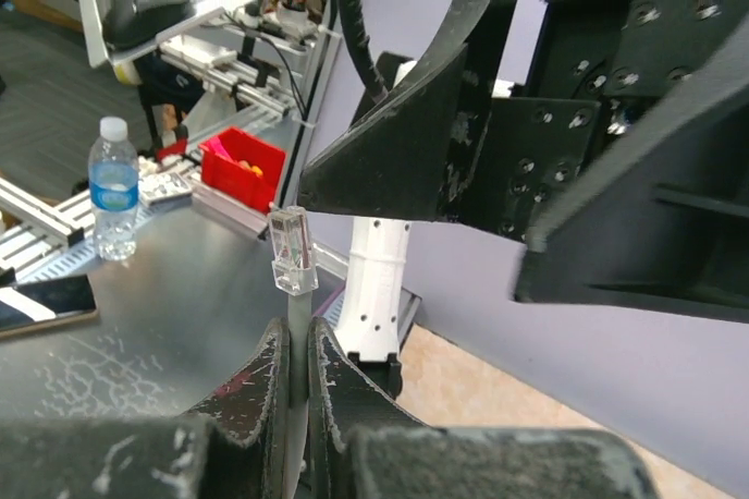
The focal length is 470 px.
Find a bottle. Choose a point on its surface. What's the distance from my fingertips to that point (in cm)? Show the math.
Where the fingertips would meet: at (303, 329), depth ≈ 14.9 cm
Bottle: at (112, 158), depth ≈ 61.2 cm
Forward = object depth - fingertip depth = 61.2 - 14.9 = 46.3 cm
Right of the fingertips ≈ -26.2 cm
Down from the fingertips ≈ -15.9 cm
Total distance = √(forward² + right² + down²) = √(46.3² + (-26.2)² + (-15.9)²) = 55.5 cm
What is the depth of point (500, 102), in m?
0.174
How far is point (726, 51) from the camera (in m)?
0.095
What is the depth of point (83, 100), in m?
2.485
